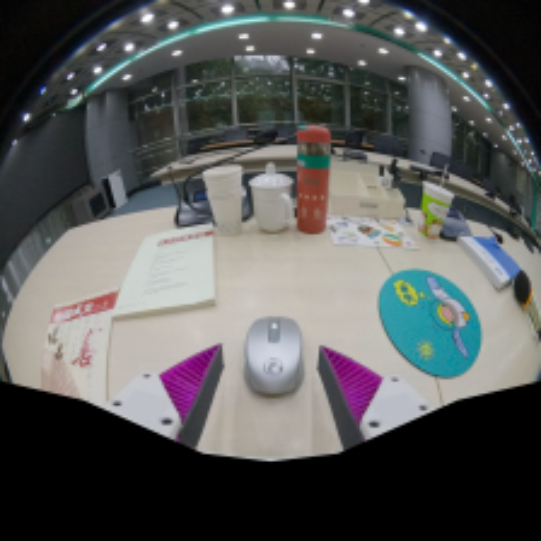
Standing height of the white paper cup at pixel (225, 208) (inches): 3.6
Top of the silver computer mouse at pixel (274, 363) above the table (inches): 1.2
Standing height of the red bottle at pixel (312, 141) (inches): 8.2
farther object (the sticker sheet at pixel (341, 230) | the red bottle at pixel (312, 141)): sticker sheet
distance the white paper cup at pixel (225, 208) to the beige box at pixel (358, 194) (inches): 13.7
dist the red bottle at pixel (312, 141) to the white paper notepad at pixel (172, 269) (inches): 13.4
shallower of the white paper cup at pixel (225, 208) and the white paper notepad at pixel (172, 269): white paper notepad
